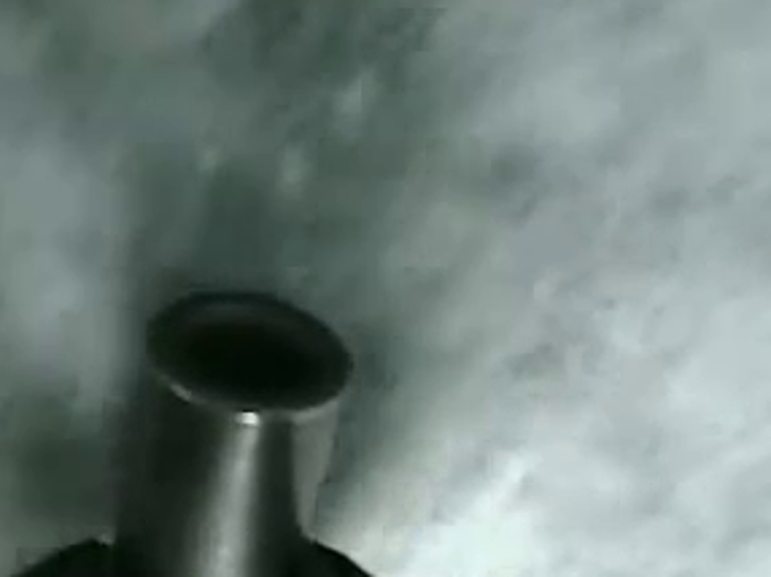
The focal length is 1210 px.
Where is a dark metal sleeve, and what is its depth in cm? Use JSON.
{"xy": [230, 462], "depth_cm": 9.8}
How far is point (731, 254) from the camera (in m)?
0.10
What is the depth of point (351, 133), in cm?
10.1
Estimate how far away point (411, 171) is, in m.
0.10
